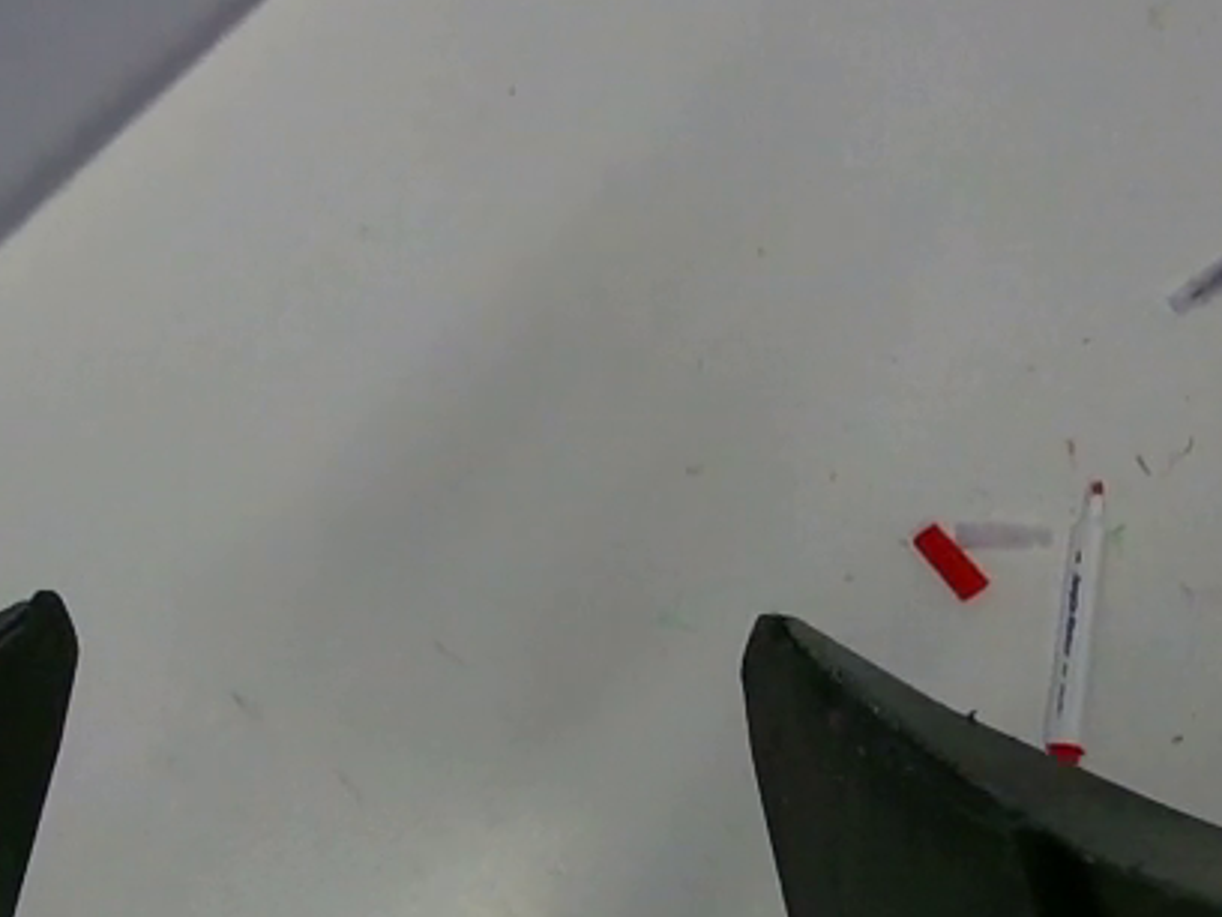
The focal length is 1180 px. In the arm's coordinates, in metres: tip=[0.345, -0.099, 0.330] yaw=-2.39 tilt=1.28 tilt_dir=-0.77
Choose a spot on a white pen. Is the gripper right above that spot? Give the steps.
White pen: at (1088, 537)
Going straight down, the gripper lands at: (594, 867)
Gap right in the image ~ 0.193 m
Gap up in the image ~ 0.117 m
Image right, in the arm's axes = (cos(yaw), sin(yaw)) = (cos(-2.39), sin(-2.39)) = (-0.731, -0.683)
Image up, in the arm's axes = (-sin(yaw), cos(yaw)) = (0.683, -0.731)
Move = gap right * image right + gap up * image up = 0.193 * (-0.731, -0.683) + 0.117 * (0.683, -0.731) = (-0.061, -0.217) m
New position = tip + move = (0.345, -0.099) + (-0.061, -0.217) = (0.284, -0.316) m
Distance to move = sqrt((-0.061)**2 + (-0.217)**2) = 0.225 m
Lined up (within 0.02 m)? 0.225 >= 0.02, so no
